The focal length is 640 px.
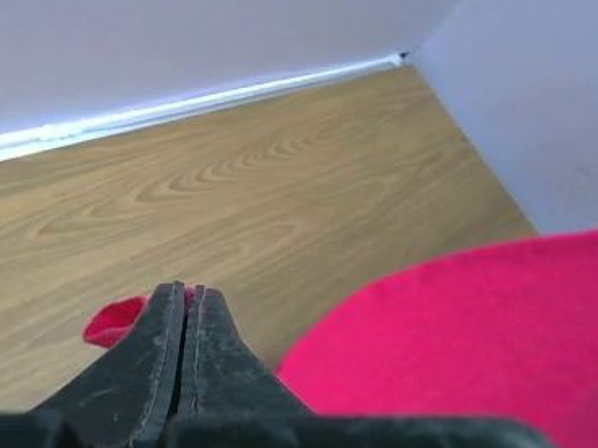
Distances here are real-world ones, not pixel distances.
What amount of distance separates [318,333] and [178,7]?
28.6 cm

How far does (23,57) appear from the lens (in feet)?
1.352

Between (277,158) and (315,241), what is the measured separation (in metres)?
0.094

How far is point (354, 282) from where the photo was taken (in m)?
0.607

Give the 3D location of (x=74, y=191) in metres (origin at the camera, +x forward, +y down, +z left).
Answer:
(0.483, -0.026, 0.176)

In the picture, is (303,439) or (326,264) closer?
(303,439)

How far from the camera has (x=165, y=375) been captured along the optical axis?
0.296 ft

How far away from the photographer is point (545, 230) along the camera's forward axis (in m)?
0.852

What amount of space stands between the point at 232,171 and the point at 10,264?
231 mm

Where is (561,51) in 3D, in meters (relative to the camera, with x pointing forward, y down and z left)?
(0.794, -0.204, -0.306)

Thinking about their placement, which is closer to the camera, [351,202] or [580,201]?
[351,202]

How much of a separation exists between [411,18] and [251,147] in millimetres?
305

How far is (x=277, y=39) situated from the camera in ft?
2.060

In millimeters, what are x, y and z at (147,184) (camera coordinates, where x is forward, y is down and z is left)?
(526, -33, 128)

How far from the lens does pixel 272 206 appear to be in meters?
0.598

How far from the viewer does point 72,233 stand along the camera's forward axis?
46.3 centimetres

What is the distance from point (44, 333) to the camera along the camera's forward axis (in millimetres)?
414

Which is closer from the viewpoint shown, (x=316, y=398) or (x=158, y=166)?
(x=316, y=398)

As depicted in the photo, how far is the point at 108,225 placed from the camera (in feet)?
1.592

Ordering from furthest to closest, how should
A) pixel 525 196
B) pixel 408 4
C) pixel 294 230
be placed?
1. pixel 525 196
2. pixel 408 4
3. pixel 294 230

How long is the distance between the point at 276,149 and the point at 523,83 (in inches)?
14.56

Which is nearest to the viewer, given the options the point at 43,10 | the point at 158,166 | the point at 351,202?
the point at 43,10

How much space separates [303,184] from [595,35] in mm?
395
